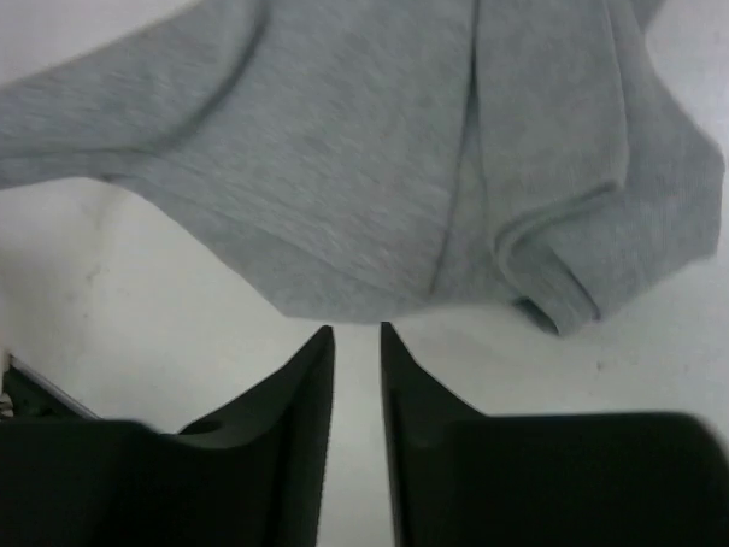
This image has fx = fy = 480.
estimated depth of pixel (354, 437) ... 26.0 cm.
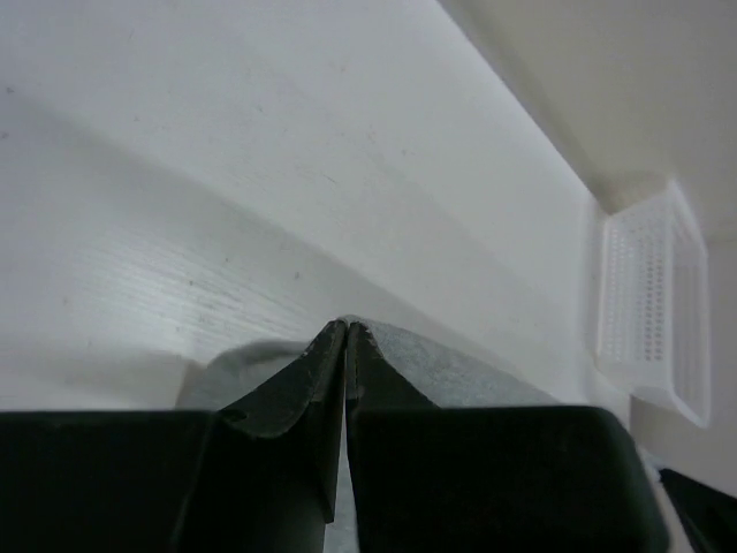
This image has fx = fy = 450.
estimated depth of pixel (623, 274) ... 69.0 cm.
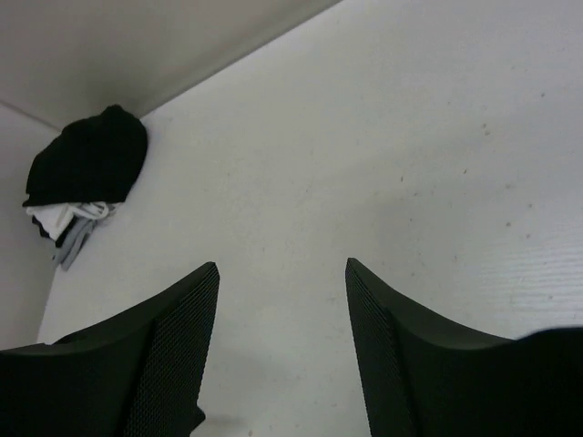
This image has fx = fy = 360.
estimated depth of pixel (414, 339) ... 6.9 cm.
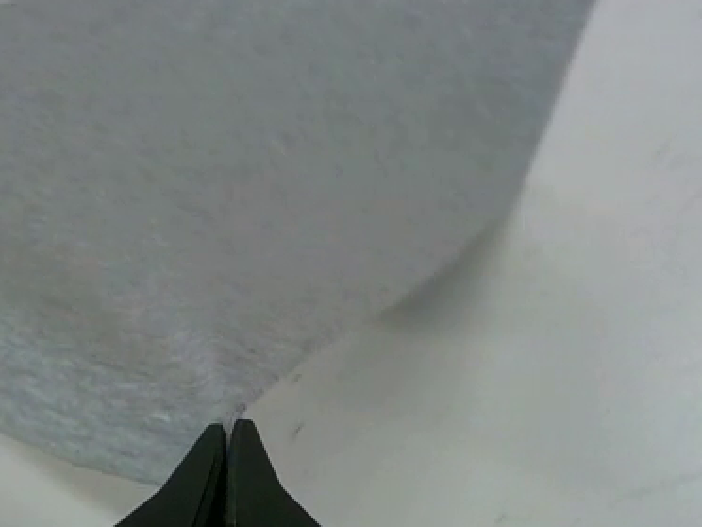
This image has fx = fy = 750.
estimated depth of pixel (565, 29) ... 39.6 cm.
